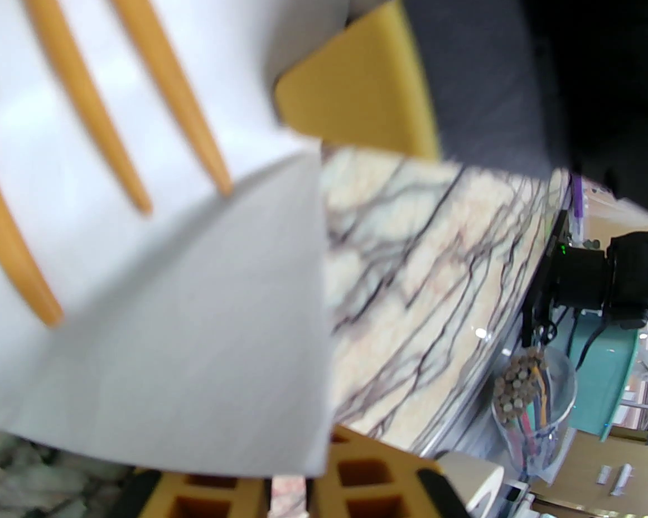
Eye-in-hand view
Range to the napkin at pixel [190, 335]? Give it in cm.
6.7

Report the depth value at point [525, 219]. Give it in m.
0.253

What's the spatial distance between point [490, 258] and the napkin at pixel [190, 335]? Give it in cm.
18.4

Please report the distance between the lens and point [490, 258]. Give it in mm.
203

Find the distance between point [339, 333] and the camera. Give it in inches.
4.7

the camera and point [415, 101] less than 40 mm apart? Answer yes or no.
No

